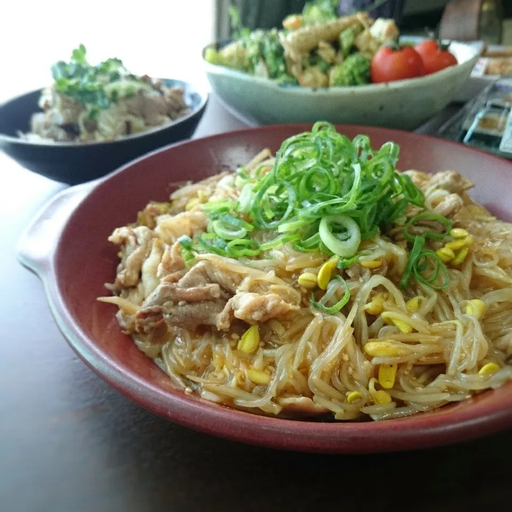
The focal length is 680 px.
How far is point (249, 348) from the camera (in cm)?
23.3
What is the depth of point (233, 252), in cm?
24.9
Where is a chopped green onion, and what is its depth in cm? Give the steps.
Position in the image: (428, 232)
Edge pixels: (404, 229), (451, 223)
Apparent span = sqrt((451 - 404)^2 + (229 - 223)^2) = 47 px
Actual span ≈ 1.8 cm
Depth = focal length * actual span / apparent span = 680 * 1.8 / 47 = 26.0 cm
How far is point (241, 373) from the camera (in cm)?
23.0
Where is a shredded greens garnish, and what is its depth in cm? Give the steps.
Position in the image: (322, 207)
Edge pixels: (205, 205), (450, 224)
Apparent span = sqrt((450 - 205)^2 + (224 - 205)^2) = 246 px
Actual span ≈ 9.2 cm
Depth = focal length * actual span / apparent span = 680 * 9.2 / 246 = 25.4 cm
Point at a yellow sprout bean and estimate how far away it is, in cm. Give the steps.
Position in the image: (384, 349)
Edge pixels: (364, 348), (408, 351)
Apparent span = sqrt((408 - 364)^2 + (351 - 348)^2) = 44 px
Actual span ≈ 1.5 cm
Depth = focal length * actual span / apparent span = 680 * 1.5 / 44 = 23.2 cm
